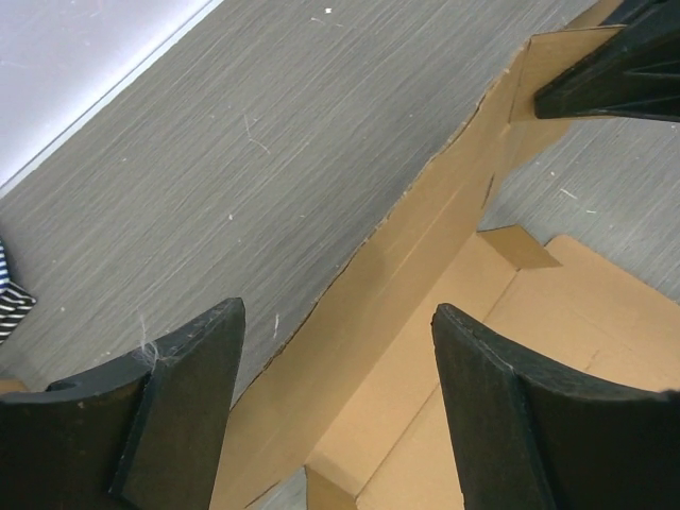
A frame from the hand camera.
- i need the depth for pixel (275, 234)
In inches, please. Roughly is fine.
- around 17 in
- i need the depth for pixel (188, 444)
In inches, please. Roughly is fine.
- around 4 in
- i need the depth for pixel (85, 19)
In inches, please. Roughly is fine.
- around 17 in
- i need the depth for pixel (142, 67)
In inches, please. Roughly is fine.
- around 19 in
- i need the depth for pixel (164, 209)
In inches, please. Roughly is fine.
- around 17 in
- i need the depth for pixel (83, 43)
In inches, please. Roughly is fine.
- around 17 in
